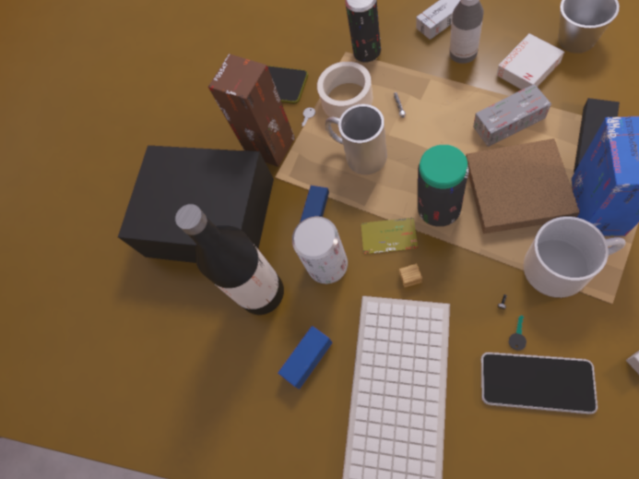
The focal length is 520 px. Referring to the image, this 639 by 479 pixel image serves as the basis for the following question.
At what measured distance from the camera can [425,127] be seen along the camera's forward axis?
2.981ft

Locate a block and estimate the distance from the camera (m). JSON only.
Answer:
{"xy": [315, 202], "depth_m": 0.868}

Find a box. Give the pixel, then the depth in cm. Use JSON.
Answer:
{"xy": [511, 114], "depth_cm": 84.3}

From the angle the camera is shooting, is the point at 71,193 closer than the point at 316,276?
No

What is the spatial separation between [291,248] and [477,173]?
1.056 feet

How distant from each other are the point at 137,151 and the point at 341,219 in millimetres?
429

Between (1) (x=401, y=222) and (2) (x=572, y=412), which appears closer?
(2) (x=572, y=412)

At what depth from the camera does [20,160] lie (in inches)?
40.97

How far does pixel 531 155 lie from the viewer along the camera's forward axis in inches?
32.57

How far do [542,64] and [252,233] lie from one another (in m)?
0.567

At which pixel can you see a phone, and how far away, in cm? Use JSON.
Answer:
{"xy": [538, 382], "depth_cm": 72.4}

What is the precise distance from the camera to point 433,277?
811 millimetres

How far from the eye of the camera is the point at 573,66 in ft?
2.972

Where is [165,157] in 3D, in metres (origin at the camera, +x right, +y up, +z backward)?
(-0.257, 0.137, -0.863)

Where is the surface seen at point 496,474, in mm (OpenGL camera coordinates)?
(233, -309, -700)

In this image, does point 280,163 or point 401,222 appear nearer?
point 401,222

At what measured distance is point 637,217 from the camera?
72.2 centimetres

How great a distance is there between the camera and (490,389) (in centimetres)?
73.1

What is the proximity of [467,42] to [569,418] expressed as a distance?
0.613 metres

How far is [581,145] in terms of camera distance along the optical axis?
2.685 feet

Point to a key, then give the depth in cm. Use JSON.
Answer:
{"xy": [518, 337], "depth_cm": 75.5}
